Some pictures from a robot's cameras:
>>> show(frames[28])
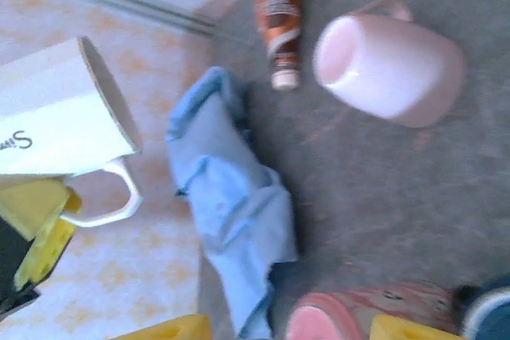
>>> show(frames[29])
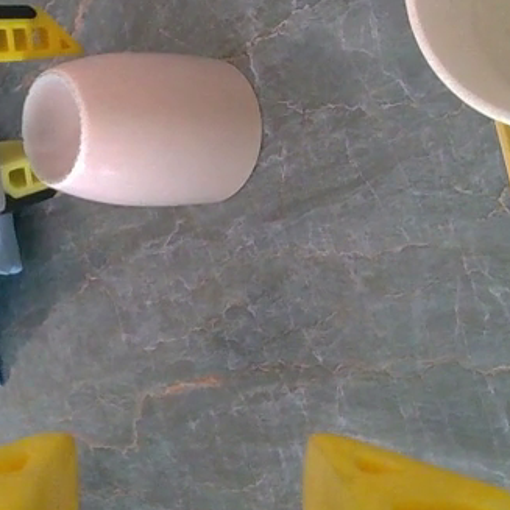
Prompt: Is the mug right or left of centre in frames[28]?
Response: Right.

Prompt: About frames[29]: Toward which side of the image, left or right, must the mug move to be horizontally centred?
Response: Right.

